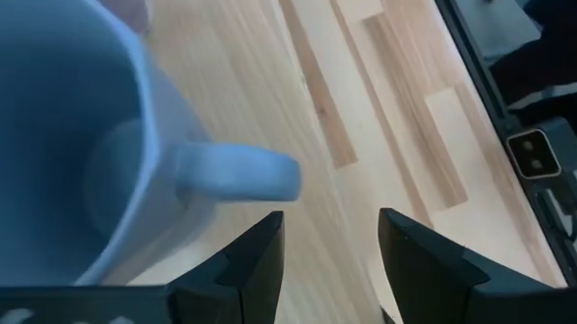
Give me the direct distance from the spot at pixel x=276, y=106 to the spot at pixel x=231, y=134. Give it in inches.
Best guess: 1.1 inches.
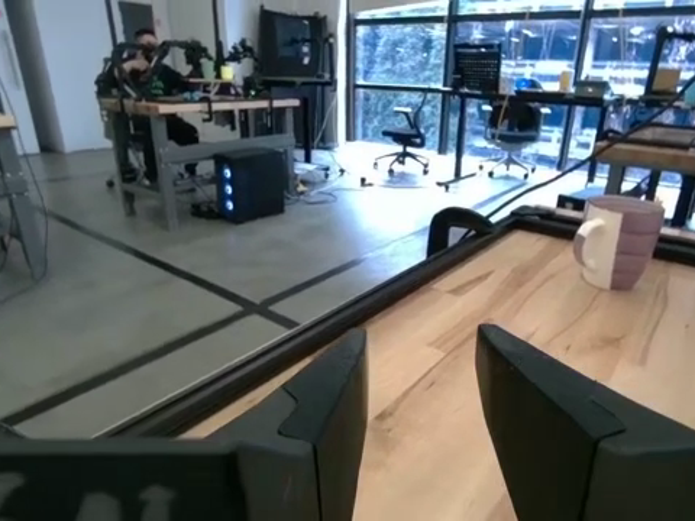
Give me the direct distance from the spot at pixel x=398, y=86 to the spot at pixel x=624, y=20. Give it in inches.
Best guess: 86.8 inches.
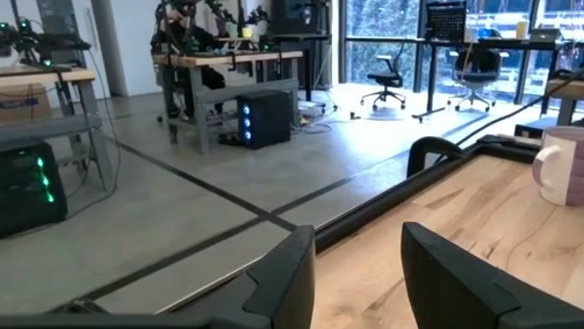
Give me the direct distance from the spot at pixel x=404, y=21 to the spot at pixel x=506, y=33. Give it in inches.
Best guess: 59.4 inches.
